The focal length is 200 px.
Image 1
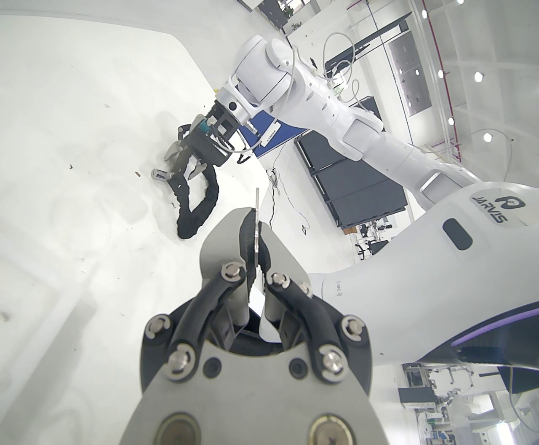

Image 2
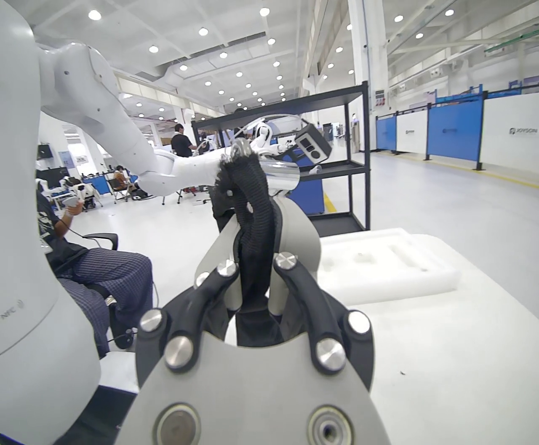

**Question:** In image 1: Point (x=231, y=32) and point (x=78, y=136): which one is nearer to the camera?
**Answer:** Point (x=78, y=136) is in front.

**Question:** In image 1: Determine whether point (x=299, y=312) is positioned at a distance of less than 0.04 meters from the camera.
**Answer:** No.

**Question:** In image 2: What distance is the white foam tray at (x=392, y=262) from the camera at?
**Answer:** About 0.41 meters from the camera.

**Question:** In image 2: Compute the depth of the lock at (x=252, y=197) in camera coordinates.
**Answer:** It's 0.10 meters away.

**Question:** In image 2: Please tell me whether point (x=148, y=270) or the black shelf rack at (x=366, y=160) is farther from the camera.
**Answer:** Probably point (x=148, y=270).

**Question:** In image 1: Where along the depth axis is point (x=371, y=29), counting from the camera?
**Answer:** 4.29 meters.

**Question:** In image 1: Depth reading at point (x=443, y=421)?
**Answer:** Approximately 3.90 meters.

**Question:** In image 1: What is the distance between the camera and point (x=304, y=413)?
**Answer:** It's about 0.05 meters away.

